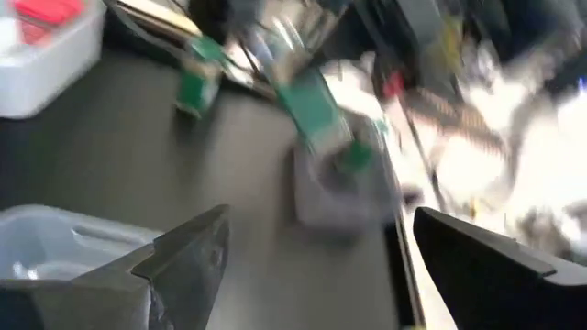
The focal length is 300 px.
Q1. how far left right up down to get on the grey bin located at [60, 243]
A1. 205 millimeters to the left; 87 millimeters down

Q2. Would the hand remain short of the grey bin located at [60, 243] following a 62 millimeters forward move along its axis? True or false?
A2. true

